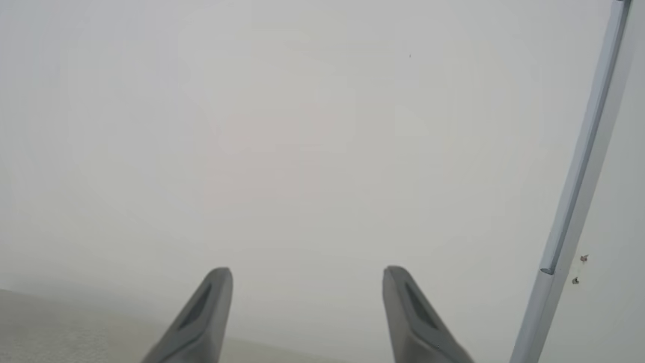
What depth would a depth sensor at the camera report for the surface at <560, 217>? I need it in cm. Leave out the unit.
52.4
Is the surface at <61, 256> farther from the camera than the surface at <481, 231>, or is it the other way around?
surface at <61, 256>
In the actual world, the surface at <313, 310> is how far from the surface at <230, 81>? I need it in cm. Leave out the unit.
38.3
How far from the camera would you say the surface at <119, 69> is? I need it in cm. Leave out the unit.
57.5
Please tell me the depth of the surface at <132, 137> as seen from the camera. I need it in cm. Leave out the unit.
58.9
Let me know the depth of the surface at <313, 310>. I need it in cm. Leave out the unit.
59.4
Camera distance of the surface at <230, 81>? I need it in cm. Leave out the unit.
55.5
